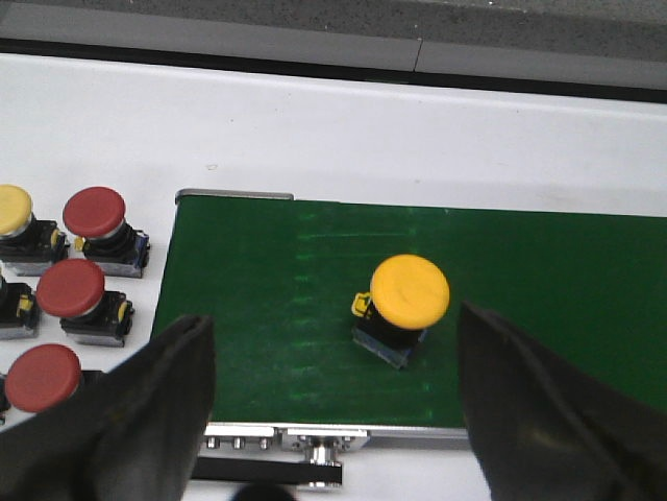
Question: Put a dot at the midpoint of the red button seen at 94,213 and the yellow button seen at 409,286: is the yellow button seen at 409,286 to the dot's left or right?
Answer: right

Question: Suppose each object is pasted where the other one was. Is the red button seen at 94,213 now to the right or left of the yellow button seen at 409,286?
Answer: right

